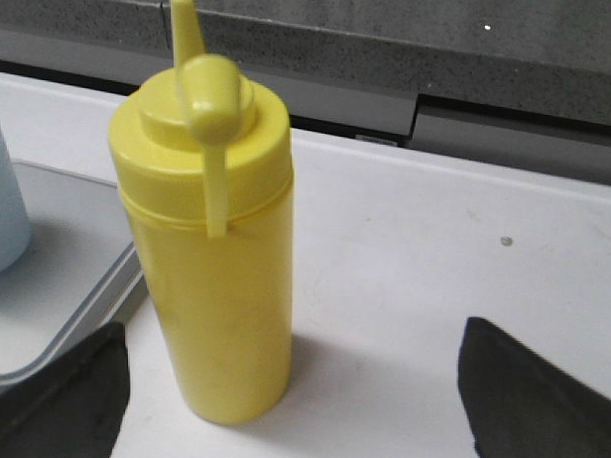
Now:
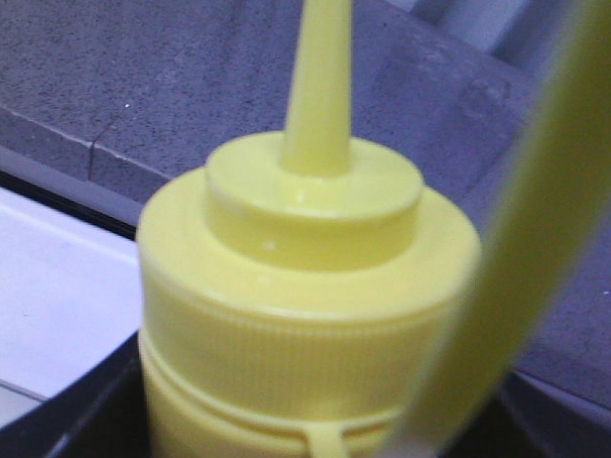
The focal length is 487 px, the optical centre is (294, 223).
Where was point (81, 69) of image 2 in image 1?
out of view
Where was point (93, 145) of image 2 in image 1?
[162, 5]
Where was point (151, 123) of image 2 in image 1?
out of view
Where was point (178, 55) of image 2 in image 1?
out of view
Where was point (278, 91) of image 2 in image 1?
out of view
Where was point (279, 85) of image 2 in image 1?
out of view
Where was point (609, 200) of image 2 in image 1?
out of view
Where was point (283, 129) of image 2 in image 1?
out of view
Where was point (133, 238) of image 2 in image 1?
hidden
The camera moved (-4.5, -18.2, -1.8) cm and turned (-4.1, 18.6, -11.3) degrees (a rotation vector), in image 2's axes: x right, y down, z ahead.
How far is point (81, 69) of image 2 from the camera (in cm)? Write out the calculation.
Match in image 1: out of view, so can't triangulate
Depth ≈ 41.3 cm
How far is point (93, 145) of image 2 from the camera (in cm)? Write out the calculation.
Match in image 1: (162, 5)
Lens distortion: small
With the camera's turn undone = (162, 5) rotated by (4.1, -18.6, 11.3) degrees = (22, -118)
Disparity in y = -118 − 145 = -263 px
Pixels from centre = -118 − 223 = -341 px
Depth = (focal length × move down − pixels from centre × move ahead) ÷ disparity = (487 × (-18.2) − (-341) × (-1.8)) ÷ (-263) = (-8863.4 − 613.8) ÷ (-263) = -9477.2 ÷ (-263) = 36.0 cm
